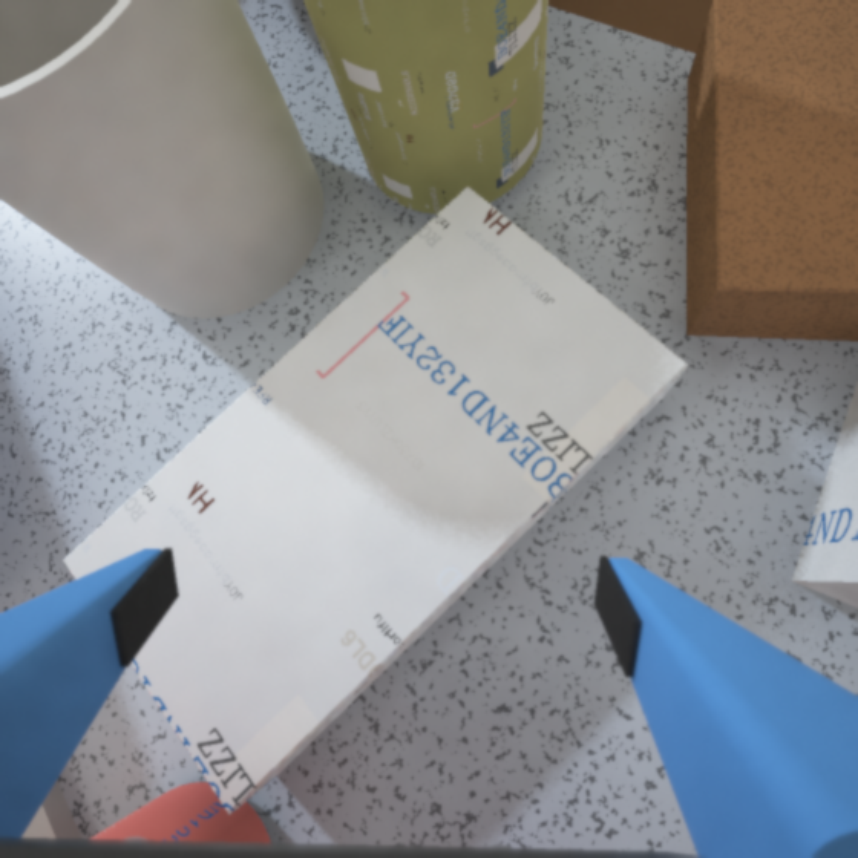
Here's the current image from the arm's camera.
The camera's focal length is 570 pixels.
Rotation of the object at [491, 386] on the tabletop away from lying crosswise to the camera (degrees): 43
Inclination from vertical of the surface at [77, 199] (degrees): 0
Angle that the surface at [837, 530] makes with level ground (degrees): 90
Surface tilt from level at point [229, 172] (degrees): 89
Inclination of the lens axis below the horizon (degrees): 73
